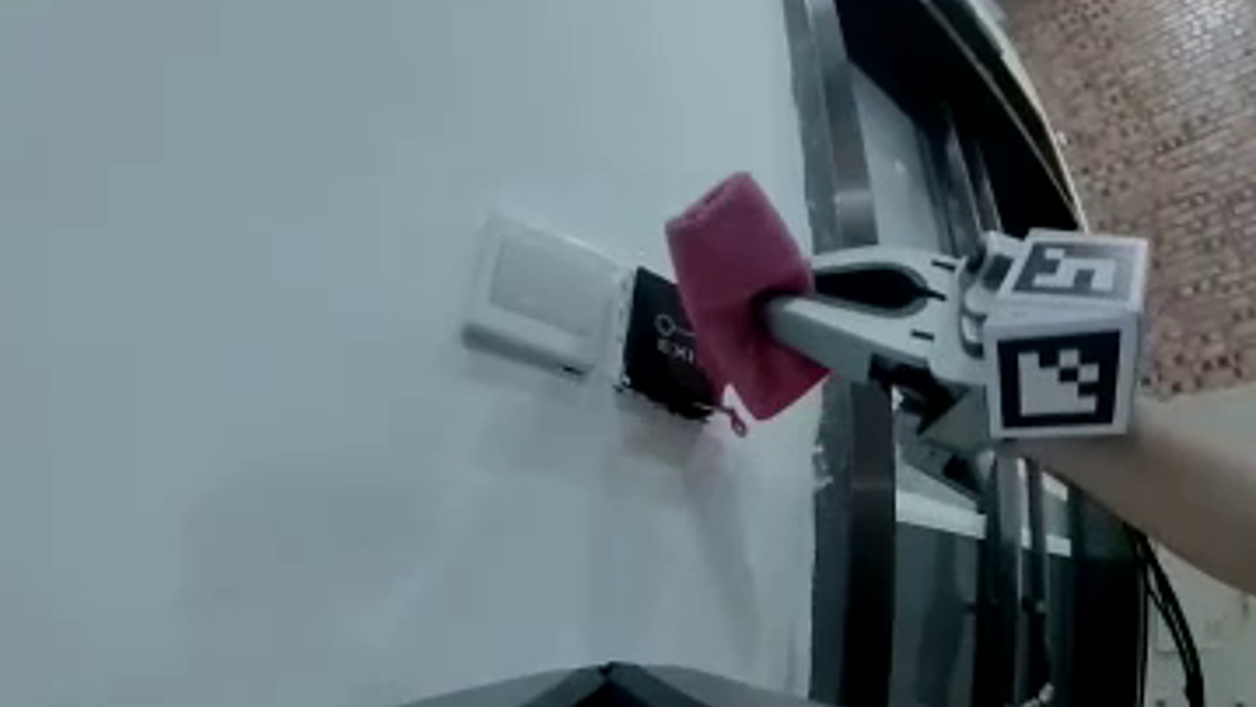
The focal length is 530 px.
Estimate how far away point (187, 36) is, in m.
0.227
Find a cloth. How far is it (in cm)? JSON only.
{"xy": [736, 302], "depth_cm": 27.7}
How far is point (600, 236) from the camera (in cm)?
35.9
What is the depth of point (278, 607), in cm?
20.9
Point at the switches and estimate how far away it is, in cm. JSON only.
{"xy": [533, 302], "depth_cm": 30.8}
